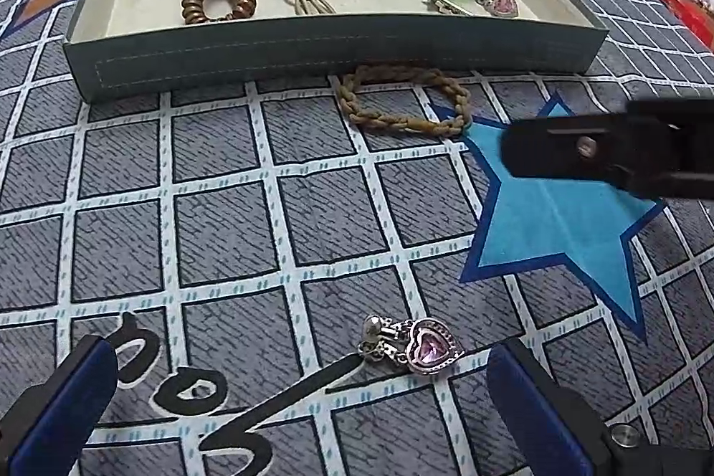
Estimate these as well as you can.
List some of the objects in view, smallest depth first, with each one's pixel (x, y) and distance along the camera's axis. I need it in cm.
silver heart charm: [426, 346], 13.0 cm
brown braided bracelet: [347, 89], 19.0 cm

